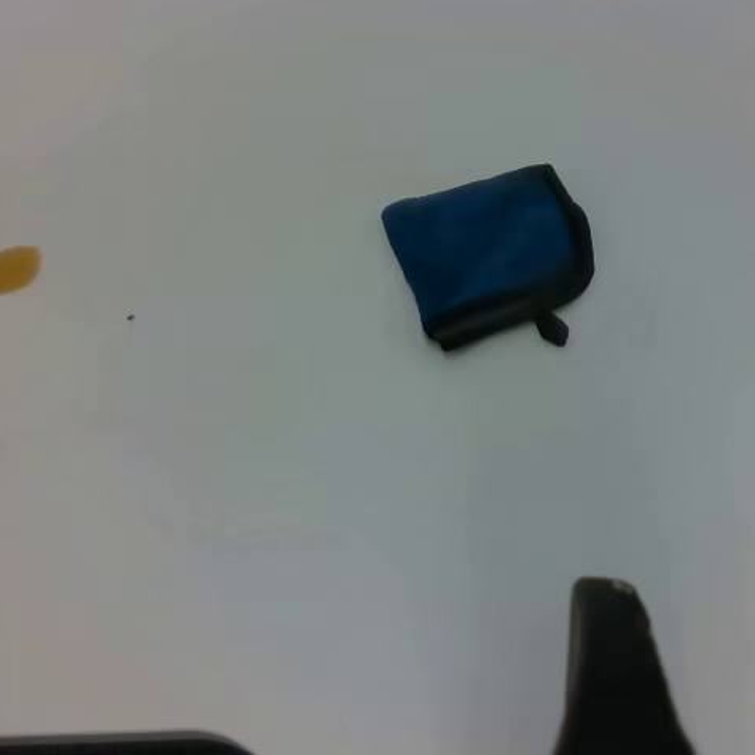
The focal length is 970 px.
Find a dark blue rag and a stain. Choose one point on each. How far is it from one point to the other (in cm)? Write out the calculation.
Dark blue rag: at (494, 252), depth ≈ 57.2 cm
Stain: at (8, 269), depth ≈ 60.5 cm
Offset in the image plane ≈ 29.9 cm
Depth offset = 60.5 − 57.2 = 3.3 cm
Distance = √(offset in the image plane² + depth offset²) = √(29.9² + 3.3²) = 30.1 cm
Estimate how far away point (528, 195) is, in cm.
59.7
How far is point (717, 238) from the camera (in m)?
0.59
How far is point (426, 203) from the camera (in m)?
0.60
